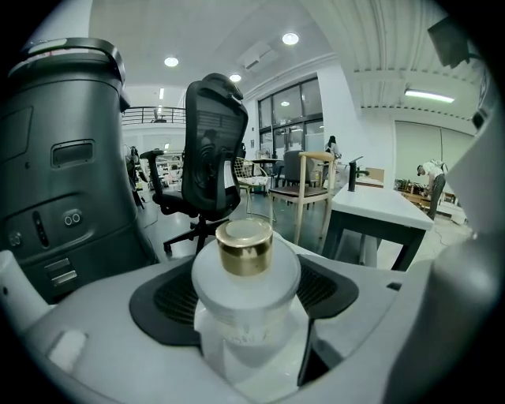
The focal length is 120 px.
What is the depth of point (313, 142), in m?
4.070
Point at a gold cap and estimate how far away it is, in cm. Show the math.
Pixel: (245, 240)
Endpoints: (219, 247), (271, 247)
Size in pixels = 271 - 219 = 52 px
Actual size ≈ 2.4 cm
Distance = focal length × actual size / size in pixels = 120 × 2.4 / 52 = 5.5 cm
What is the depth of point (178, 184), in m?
4.640
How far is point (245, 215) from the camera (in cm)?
156.4
